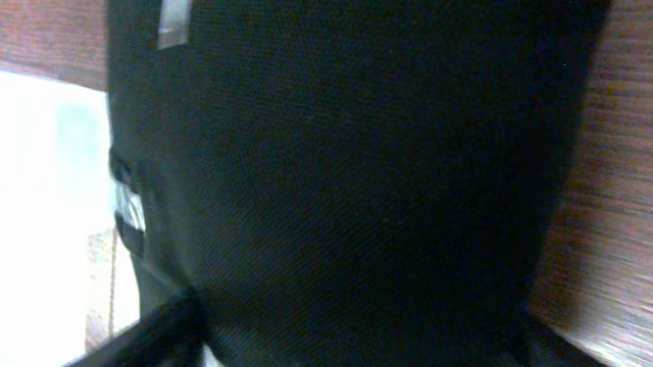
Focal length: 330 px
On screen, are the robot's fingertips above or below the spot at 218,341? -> Above.
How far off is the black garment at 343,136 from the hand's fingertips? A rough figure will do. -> 5 cm.
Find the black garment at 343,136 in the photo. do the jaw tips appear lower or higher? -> Lower.
